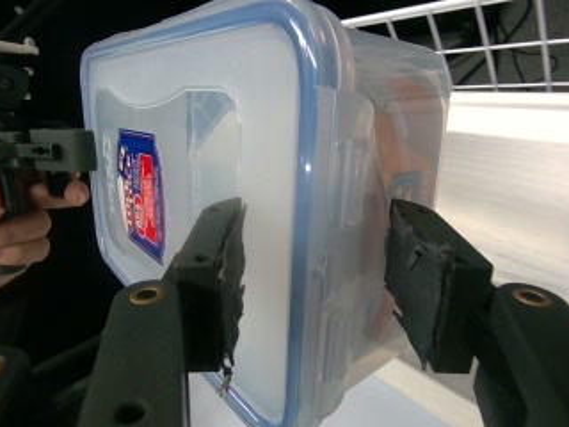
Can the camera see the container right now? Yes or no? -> yes
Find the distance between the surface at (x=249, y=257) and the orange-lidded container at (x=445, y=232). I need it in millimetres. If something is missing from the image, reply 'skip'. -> skip
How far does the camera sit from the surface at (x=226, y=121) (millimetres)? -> I'd say 107 millimeters.
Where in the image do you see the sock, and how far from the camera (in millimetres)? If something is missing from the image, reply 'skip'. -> skip
